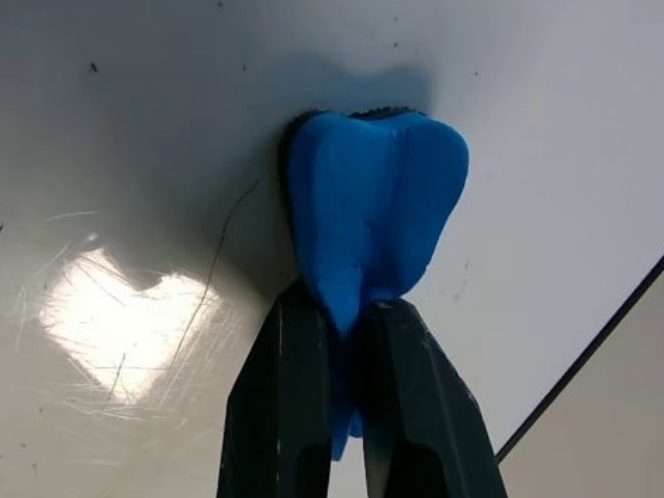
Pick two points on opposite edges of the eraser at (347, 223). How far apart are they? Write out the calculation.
Physical size: about 3.1 cm
Opposite edges: (292, 225), (446, 220)
Apparent size = sqrt((446 - 292)^2 + (225 - 220)^2) = 154 px
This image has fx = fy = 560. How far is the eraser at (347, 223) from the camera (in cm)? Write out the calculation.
Depth = focal length * physical size / apparent size = 560 * 3.1 / 154 = 11.3 cm
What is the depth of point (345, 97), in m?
0.12
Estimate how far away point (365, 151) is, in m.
0.10
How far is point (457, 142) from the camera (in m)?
0.10
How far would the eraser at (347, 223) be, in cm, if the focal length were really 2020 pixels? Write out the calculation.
Depth = focal length * physical size / apparent size = 2020 * 3.1 / 154 = 40.7 cm
